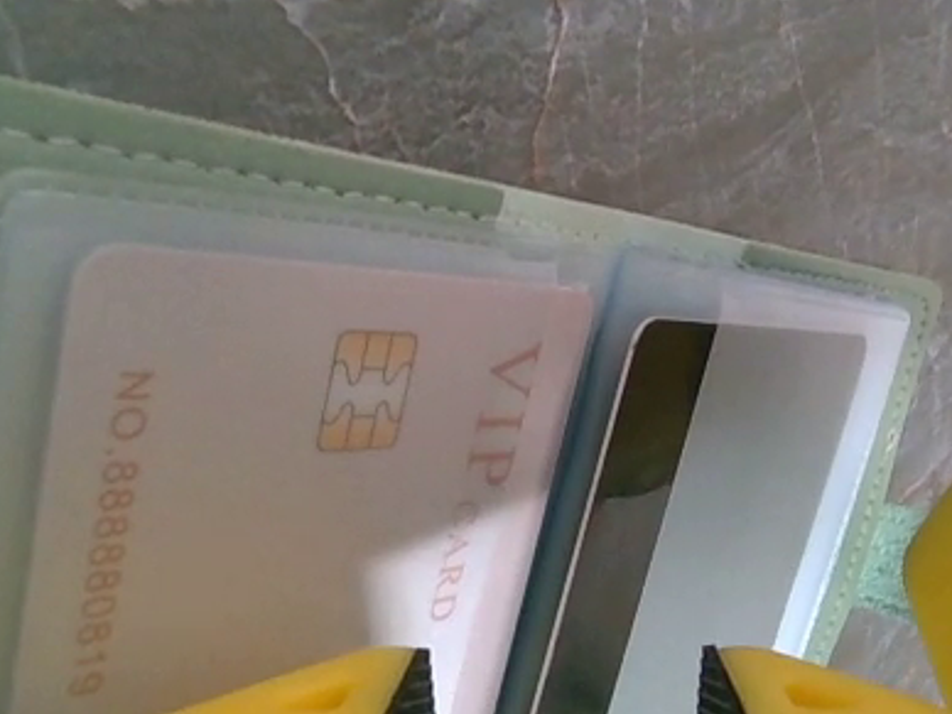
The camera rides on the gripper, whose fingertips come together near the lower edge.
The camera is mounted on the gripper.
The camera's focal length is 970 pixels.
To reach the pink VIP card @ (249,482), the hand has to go left.
